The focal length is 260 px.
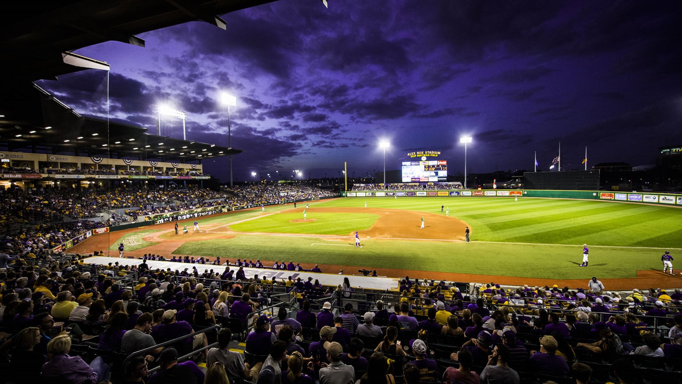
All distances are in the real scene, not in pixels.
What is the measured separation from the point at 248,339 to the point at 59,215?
3989 cm

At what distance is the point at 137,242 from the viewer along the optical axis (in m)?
27.2

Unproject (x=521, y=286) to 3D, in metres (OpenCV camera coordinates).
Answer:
(9.65, 5.07, 14.08)

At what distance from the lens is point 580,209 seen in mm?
38375

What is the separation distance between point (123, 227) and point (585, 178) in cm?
7908

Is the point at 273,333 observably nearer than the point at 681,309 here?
Yes

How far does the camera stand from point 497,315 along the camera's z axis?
6359 millimetres

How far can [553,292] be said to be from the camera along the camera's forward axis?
11602 millimetres

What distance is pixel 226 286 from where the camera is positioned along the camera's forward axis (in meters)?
8.62

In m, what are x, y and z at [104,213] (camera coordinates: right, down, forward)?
(-32.49, 3.02, 36.19)

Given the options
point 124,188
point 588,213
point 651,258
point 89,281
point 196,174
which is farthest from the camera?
point 196,174

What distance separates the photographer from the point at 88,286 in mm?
7738

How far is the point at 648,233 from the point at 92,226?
5770 cm

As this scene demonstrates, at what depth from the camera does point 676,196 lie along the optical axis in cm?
3853

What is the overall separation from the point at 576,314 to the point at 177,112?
234 feet

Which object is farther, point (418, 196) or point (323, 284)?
point (418, 196)

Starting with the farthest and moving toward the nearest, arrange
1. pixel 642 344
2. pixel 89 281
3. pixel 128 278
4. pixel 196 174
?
pixel 196 174
pixel 128 278
pixel 89 281
pixel 642 344

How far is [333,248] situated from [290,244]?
4.40m

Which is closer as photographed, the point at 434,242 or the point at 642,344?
the point at 642,344

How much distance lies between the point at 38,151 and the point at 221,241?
32.1 m

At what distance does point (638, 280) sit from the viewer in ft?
49.6

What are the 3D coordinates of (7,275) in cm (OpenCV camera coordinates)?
(-1186, 296, 936)

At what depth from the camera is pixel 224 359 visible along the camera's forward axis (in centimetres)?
387
